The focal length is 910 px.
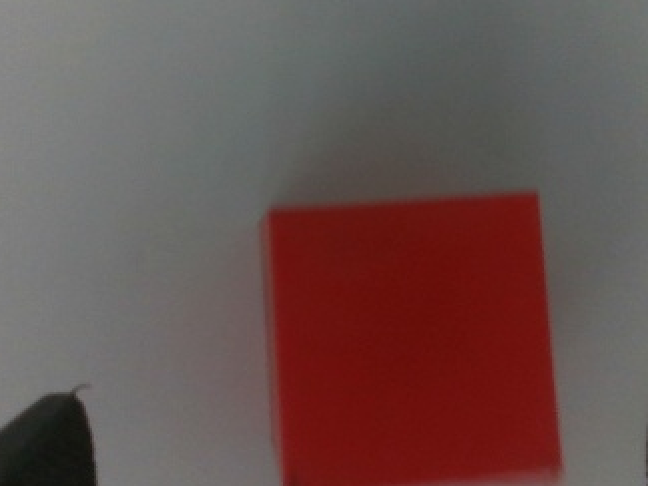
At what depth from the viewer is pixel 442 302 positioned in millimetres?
166

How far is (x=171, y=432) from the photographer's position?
0.205 metres

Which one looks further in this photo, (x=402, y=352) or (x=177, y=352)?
(x=177, y=352)

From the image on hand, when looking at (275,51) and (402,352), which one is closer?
(402,352)

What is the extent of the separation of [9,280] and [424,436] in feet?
0.321

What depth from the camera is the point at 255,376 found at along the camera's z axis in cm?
20.8

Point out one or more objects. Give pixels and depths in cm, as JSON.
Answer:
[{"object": "red cube", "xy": [408, 348], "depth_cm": 16.5}]

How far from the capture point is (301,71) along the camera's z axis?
21.5 centimetres

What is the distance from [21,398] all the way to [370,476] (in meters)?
0.084

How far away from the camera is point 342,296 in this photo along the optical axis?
0.549 feet

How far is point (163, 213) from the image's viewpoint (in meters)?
0.207

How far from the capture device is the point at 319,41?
21.5 cm

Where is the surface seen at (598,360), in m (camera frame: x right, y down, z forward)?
(0.068, 0.029, 0.224)

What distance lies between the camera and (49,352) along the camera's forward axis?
202 millimetres

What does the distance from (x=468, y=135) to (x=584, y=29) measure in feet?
0.135

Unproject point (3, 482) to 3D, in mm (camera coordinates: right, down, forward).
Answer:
(-32, 24, 93)

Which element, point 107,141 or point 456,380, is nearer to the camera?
point 456,380

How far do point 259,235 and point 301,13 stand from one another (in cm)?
5.4
